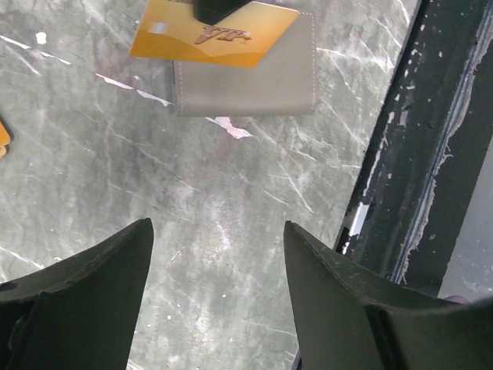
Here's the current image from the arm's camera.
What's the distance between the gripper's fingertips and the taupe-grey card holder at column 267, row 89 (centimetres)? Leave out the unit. 13.0
